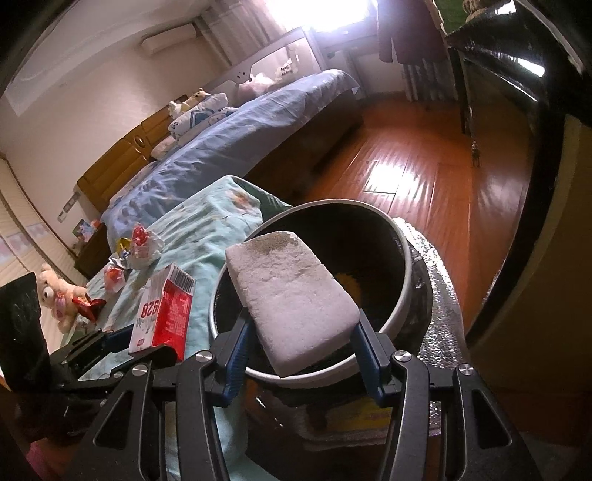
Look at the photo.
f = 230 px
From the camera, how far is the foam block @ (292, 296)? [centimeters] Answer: 10.9
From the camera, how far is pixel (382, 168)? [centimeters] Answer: 108.6
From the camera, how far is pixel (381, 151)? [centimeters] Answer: 119.4
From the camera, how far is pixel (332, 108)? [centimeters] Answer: 122.8
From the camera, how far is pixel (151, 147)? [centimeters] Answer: 205.9
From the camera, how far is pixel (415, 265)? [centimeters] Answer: 18.0
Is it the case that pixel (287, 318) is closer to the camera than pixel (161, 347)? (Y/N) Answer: Y
